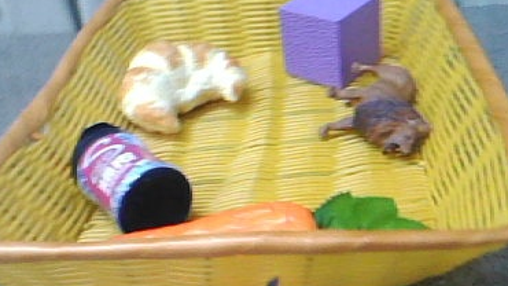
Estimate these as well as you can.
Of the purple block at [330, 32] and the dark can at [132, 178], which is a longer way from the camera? the purple block
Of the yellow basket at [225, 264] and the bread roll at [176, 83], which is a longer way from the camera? the bread roll
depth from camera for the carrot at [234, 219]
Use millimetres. approx. 342 millimetres
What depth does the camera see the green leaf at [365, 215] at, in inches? approx. 13 inches
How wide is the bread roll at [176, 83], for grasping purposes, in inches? approx. 2 inches
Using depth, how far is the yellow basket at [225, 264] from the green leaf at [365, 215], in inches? approx. 3 inches
